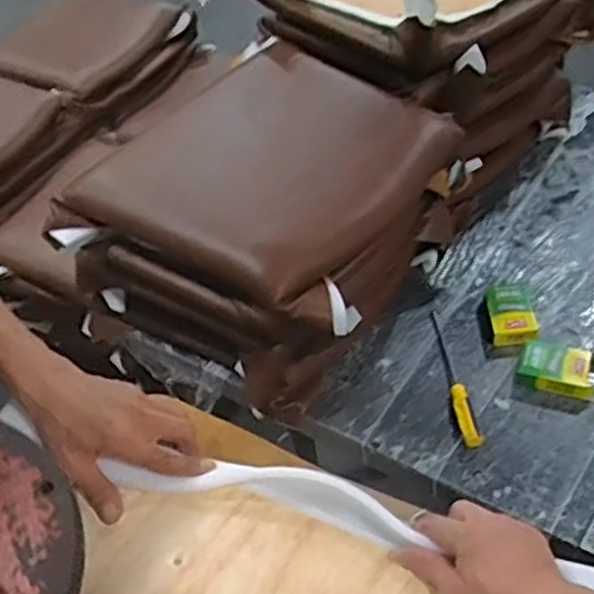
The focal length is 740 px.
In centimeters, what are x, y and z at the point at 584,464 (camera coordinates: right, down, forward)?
(43.2, 24.9, 104.1)

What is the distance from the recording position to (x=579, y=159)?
4.994 ft

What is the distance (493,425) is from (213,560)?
0.636 metres

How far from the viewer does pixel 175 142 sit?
4.643 ft

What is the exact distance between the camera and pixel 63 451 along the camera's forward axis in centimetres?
64.4

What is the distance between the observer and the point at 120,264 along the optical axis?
3.948 ft

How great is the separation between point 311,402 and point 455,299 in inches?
13.57

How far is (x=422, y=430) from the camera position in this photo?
3.703ft

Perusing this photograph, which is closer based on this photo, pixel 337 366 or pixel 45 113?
pixel 337 366

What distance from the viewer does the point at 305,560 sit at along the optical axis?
0.599 m

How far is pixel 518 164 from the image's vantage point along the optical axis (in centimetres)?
150.6

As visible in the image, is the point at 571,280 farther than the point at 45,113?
No

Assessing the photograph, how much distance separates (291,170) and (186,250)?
1.118 feet

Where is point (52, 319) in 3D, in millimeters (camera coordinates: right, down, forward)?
(-595, 70, 1956)

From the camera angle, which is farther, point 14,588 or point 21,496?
point 21,496

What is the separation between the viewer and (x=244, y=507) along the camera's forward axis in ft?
2.101

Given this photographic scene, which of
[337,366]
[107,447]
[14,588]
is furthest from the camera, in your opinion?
[337,366]

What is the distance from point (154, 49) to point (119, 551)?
204.4 centimetres

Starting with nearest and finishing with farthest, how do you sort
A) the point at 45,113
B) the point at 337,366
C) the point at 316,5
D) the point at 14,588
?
the point at 14,588, the point at 337,366, the point at 316,5, the point at 45,113

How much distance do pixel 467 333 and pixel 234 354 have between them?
0.391m

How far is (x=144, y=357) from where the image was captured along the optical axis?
1.353 m

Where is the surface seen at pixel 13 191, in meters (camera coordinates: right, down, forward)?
(-0.706, -0.249, 2.086)

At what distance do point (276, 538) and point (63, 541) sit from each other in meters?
0.385
